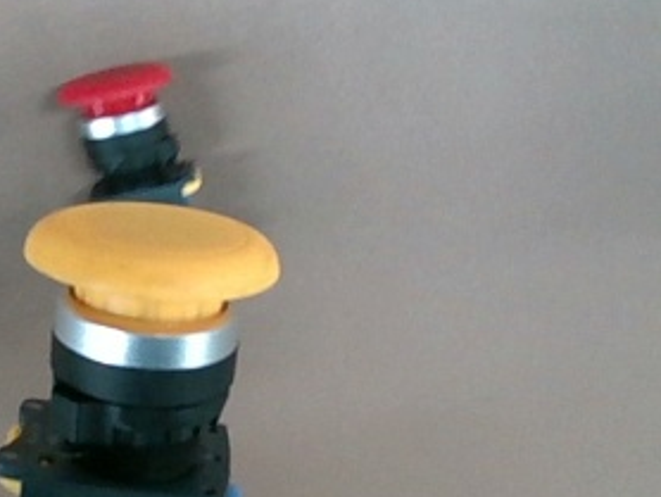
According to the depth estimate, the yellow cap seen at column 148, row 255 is 13 cm from the camera.
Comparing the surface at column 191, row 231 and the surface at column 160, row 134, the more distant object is the surface at column 160, row 134.
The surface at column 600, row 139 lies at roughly 35 cm from the camera.
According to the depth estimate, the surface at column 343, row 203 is 34 cm from the camera.
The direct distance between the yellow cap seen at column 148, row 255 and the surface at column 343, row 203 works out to 21 cm.
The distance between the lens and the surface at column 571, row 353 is 37 cm.
